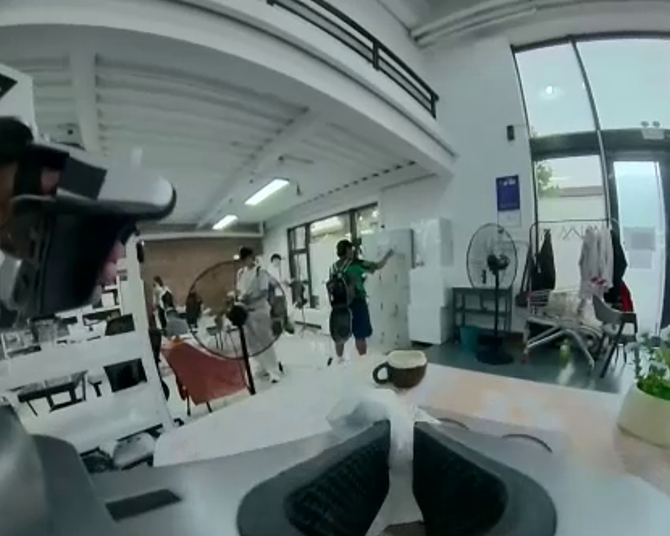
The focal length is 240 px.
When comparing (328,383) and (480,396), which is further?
(328,383)

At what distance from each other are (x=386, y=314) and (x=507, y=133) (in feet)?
10.491

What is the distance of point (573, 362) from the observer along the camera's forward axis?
1.614 m

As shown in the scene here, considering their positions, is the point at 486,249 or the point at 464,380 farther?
the point at 486,249

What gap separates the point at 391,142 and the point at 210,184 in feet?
10.642

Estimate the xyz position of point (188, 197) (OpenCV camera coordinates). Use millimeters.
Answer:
(-2895, -1398, 4736)

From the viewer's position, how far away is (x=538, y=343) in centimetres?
182.7

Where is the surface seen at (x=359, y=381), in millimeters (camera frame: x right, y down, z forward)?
(48, 268, 540)

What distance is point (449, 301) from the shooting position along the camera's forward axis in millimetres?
3000

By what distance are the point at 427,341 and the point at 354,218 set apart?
120.44 inches

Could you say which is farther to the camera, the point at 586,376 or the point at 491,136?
the point at 491,136

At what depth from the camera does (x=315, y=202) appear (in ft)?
18.937

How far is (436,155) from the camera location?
2.974 meters

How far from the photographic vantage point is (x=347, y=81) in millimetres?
1976

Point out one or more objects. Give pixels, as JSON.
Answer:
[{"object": "white paper wad", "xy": [365, 412]}]

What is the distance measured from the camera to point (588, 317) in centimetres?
161.8

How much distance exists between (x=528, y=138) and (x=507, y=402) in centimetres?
374.4

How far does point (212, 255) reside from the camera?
21.654ft
